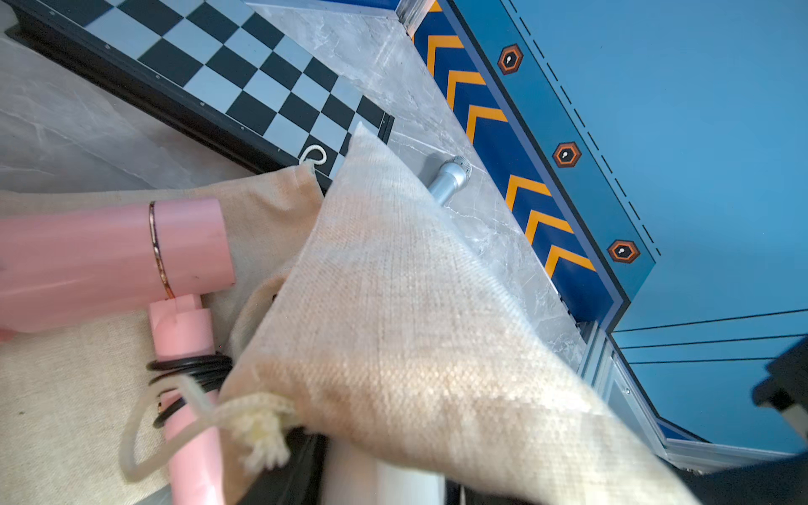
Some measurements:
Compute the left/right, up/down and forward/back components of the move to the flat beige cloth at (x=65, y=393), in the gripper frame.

Left 21.1 centimeters / down 7.1 centimeters / forward 6.0 centimeters

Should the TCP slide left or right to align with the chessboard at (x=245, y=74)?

Left

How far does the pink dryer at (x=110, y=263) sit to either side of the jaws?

Left 16.7 centimeters

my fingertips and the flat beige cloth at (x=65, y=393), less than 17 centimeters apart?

No

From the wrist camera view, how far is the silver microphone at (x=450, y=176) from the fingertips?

36.9 centimeters

